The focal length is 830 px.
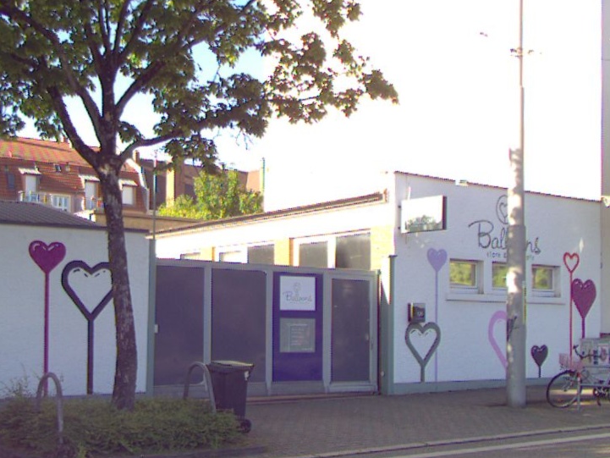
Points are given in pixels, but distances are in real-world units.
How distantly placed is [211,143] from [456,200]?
7.58 m

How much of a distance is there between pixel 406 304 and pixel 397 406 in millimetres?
3373

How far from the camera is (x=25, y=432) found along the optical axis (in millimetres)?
8836

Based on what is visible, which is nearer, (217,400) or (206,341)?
(217,400)

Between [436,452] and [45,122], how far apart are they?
651cm

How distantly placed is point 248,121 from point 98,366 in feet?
15.1

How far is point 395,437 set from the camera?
11.5 meters

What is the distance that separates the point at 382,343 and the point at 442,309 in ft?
6.06

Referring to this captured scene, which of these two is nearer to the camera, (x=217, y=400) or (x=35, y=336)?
(x=217, y=400)

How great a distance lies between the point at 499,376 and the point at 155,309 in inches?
345

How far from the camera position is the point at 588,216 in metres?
21.7

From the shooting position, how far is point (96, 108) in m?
10.2

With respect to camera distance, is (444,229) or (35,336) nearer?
(35,336)

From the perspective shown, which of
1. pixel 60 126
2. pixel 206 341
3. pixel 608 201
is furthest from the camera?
pixel 608 201

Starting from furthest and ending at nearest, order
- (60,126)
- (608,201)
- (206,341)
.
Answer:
(608,201), (206,341), (60,126)

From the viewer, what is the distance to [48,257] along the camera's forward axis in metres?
12.1

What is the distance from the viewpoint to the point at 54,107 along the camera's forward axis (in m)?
10.4

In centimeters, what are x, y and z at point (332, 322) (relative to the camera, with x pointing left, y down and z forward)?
(-48, 174, 1628)

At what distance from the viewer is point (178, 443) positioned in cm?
959

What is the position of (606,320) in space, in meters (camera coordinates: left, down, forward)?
(-7.16, 2.20, 22.01)

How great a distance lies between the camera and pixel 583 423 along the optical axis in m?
13.5

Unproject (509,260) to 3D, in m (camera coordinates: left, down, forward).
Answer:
(-3.62, 0.58, 16.21)

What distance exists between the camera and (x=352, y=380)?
1648 centimetres
